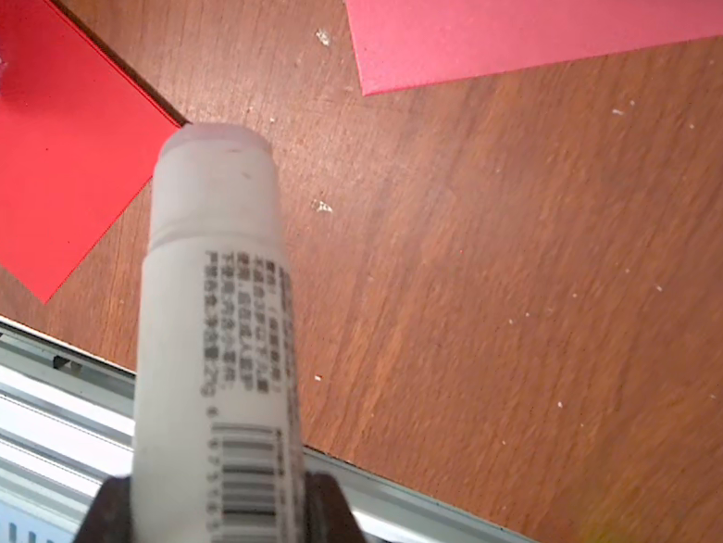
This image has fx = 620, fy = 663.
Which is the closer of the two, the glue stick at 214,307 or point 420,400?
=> glue stick at 214,307
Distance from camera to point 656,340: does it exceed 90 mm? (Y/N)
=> Y
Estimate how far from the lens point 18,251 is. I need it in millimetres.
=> 236
